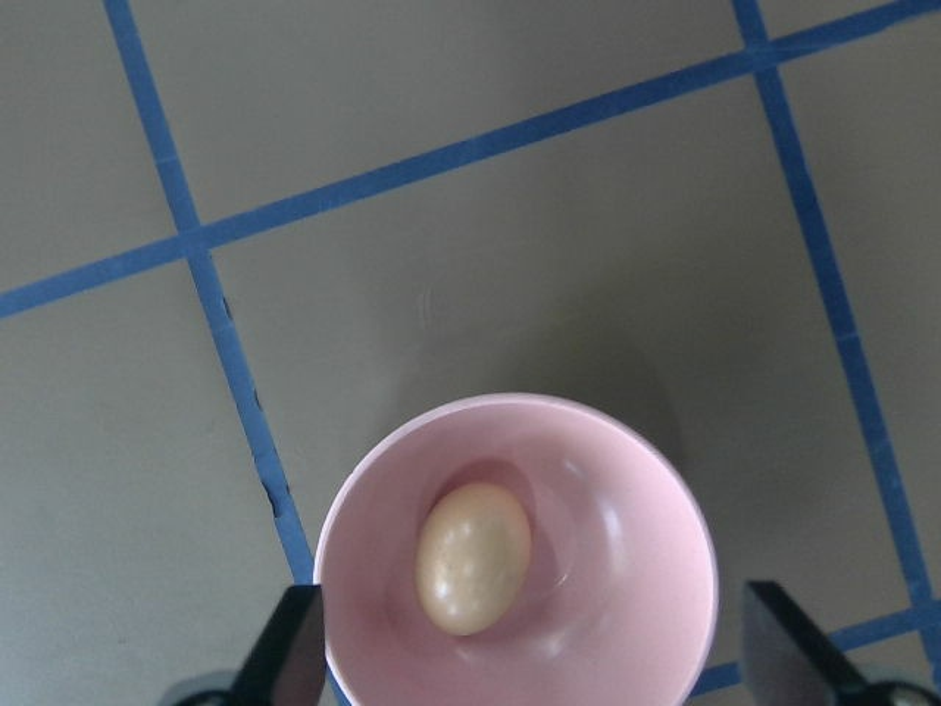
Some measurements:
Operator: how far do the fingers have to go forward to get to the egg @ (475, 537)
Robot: Around 3.6 inches.
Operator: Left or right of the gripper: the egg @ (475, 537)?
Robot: Left.
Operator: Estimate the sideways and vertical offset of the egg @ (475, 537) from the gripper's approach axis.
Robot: Left 0.5 inches, down 0.8 inches.
